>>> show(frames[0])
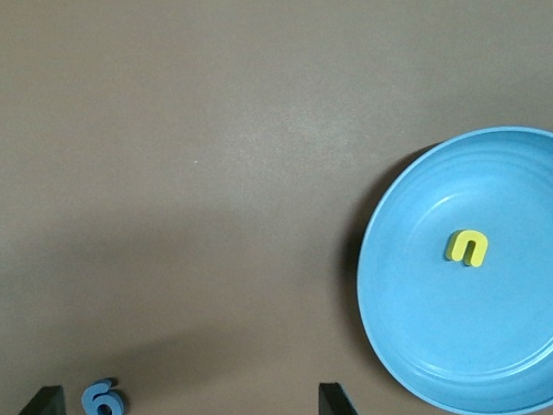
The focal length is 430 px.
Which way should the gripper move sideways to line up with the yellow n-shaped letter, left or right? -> right
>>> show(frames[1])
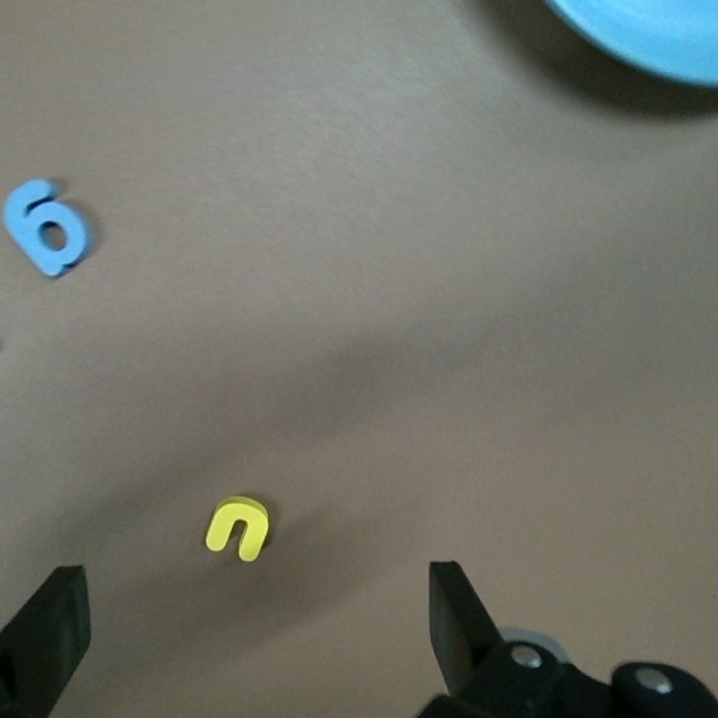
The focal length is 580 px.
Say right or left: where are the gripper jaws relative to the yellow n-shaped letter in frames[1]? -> right
